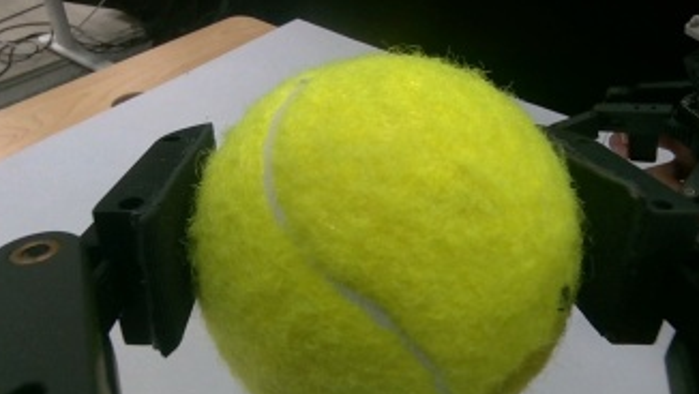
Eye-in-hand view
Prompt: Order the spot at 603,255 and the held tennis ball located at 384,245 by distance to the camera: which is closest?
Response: the held tennis ball located at 384,245

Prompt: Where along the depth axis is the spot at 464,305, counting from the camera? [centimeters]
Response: 6.7 cm

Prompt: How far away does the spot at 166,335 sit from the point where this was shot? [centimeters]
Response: 8.3 cm

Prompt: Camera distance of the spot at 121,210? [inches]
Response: 2.9 in

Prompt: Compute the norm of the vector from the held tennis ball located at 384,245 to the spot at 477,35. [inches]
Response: 44.8 in

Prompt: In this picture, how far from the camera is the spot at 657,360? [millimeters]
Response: 284 mm

